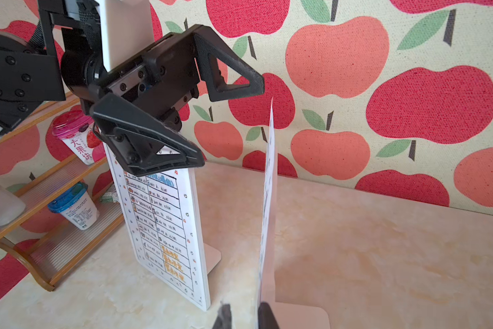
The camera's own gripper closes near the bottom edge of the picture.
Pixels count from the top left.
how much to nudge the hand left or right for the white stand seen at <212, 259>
Just about 6.8 cm to the left.
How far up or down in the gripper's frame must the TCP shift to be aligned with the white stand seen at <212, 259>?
The gripper should go 26.7 cm down.
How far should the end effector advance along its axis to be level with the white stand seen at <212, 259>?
Something like 31.9 cm.
